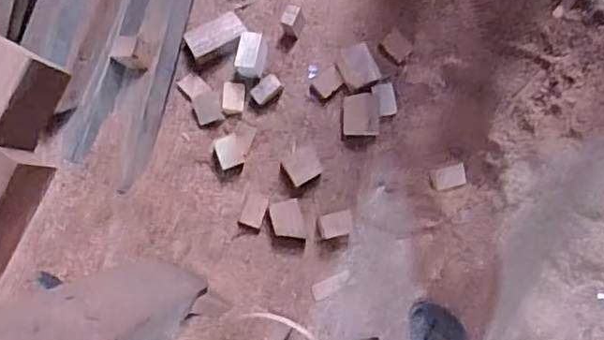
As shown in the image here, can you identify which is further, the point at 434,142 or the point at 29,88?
the point at 434,142

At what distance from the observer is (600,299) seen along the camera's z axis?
44.55 inches

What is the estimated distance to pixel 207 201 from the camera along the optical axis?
3.614ft

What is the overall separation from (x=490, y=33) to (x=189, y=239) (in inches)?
26.89

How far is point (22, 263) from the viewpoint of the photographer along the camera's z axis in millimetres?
1002

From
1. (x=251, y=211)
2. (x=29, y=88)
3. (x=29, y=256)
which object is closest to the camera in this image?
(x=29, y=88)

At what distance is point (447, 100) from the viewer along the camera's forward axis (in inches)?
45.33

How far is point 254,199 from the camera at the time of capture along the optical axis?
1.120 metres

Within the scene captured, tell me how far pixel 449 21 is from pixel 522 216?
0.400m

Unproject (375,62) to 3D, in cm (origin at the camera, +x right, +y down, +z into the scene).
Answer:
(13.8, -20.3, 112.6)

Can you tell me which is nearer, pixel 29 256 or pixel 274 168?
pixel 29 256

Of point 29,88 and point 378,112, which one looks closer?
point 29,88

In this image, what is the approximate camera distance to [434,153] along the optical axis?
1156mm

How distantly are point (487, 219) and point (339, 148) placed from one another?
1.031 feet

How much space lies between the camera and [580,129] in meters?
1.128

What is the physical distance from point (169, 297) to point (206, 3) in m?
0.590

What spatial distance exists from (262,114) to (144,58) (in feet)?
0.791

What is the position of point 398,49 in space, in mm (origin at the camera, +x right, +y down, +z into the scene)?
(185, -232, 1147)

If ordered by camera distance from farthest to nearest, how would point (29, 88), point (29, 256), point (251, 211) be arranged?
point (251, 211) > point (29, 256) > point (29, 88)

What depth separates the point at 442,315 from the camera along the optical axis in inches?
45.39

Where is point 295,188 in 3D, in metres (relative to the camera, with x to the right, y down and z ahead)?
(-0.012, 0.035, 1.134)

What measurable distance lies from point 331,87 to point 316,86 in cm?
2.7

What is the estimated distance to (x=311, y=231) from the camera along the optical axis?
1131 millimetres
